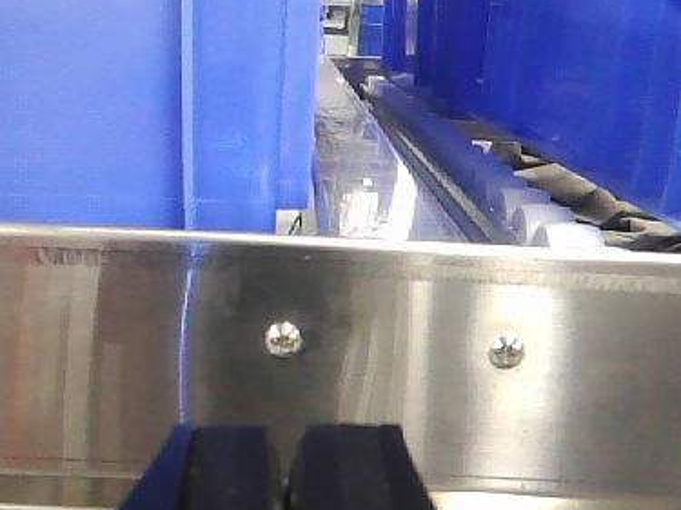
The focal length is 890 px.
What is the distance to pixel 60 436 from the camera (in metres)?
0.233

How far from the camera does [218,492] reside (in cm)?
9.6

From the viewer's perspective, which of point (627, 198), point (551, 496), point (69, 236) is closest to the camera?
point (69, 236)

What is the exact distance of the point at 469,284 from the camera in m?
0.235

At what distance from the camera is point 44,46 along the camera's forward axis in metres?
0.232

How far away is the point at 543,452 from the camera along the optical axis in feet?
0.809

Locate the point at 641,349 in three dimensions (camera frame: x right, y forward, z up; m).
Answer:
(0.077, 0.241, -0.024)

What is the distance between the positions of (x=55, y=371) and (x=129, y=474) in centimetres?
3.5

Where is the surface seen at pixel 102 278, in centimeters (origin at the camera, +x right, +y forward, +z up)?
(-6.0, 22.3, -0.6)

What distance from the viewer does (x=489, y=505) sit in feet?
0.819

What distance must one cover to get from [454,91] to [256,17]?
1.472 feet

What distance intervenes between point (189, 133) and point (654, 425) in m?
0.147

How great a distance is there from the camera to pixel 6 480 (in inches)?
9.29

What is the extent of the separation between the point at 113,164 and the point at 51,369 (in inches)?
2.33

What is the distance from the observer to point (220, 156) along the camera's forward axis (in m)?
0.251

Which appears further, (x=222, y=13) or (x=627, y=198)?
(x=627, y=198)

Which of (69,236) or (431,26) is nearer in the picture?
(69,236)

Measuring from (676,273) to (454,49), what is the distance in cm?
46.1

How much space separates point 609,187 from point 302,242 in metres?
0.167

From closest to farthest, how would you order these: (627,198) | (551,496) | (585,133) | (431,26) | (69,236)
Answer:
(69,236)
(551,496)
(627,198)
(585,133)
(431,26)

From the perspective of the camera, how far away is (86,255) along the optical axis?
0.221 metres

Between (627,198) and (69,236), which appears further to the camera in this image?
(627,198)

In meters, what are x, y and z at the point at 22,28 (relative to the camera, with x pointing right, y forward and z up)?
(-0.084, 0.230, 0.060)
